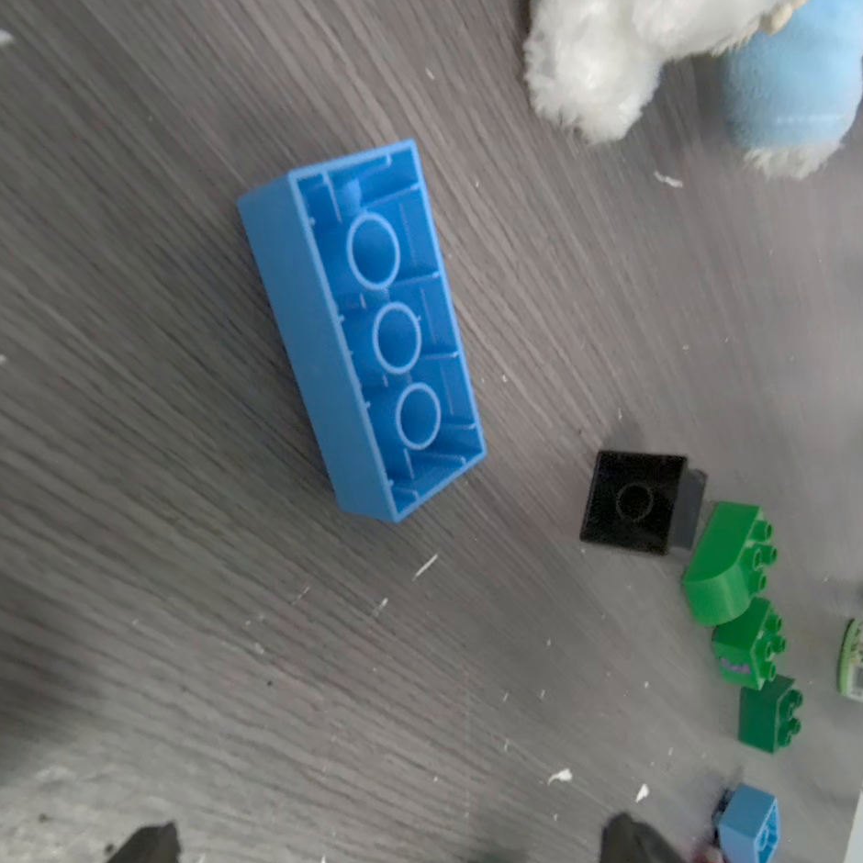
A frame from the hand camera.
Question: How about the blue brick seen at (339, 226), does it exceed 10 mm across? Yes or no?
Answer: Yes.

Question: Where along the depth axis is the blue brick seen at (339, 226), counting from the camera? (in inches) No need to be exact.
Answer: Roughly 5 in.

